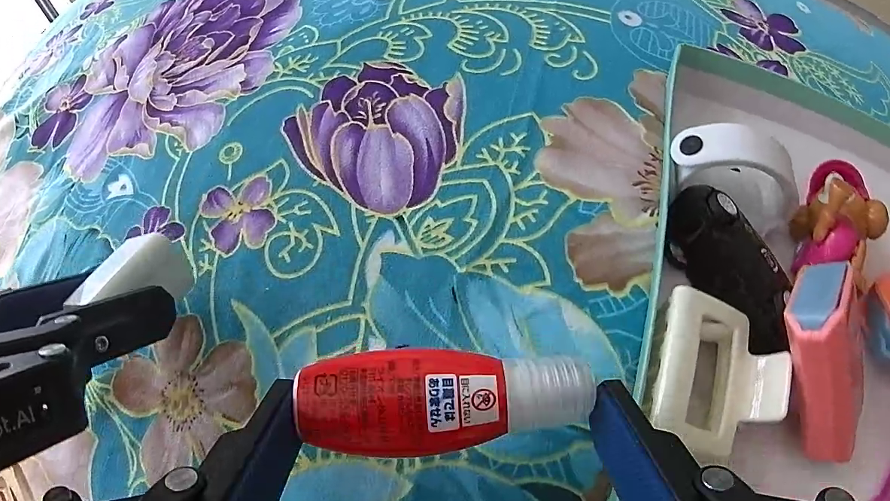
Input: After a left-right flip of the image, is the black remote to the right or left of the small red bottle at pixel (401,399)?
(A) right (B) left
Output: (B)
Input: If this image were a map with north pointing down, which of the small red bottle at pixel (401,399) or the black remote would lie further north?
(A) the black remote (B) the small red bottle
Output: (B)
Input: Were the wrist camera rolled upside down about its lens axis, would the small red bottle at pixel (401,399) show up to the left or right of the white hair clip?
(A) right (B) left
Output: (A)
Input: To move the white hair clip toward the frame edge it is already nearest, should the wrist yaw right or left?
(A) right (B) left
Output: (B)
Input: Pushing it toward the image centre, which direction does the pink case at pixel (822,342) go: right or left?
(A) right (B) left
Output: (B)
